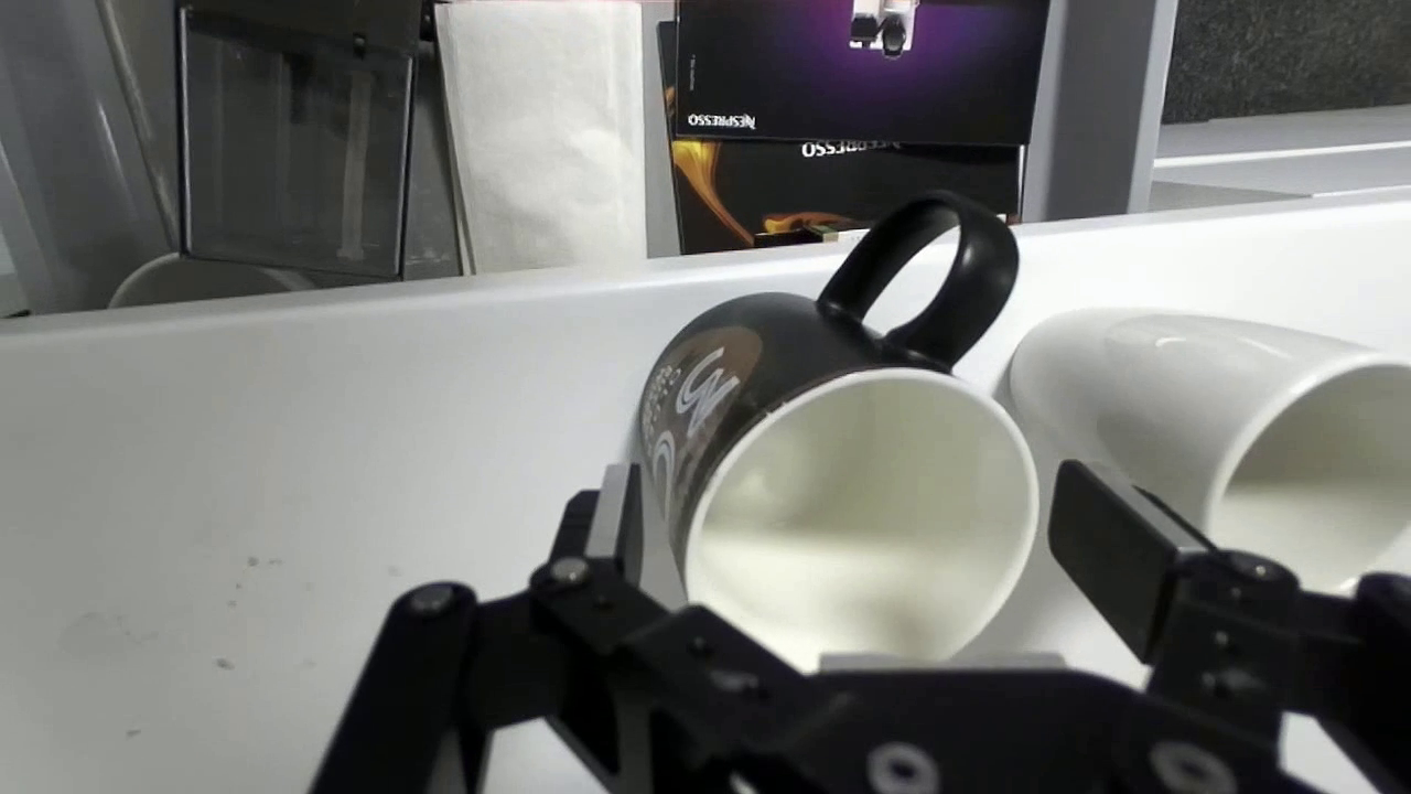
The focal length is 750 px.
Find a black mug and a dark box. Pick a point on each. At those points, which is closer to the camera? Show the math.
Black mug: at (840, 464), depth ≈ 24.3 cm
Dark box: at (806, 70), depth ≈ 41.3 cm
Depths: 24.3 < 41.3
Closer: black mug
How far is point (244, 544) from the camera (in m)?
0.240
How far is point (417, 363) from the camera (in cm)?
23.3
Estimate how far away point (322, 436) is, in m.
0.234
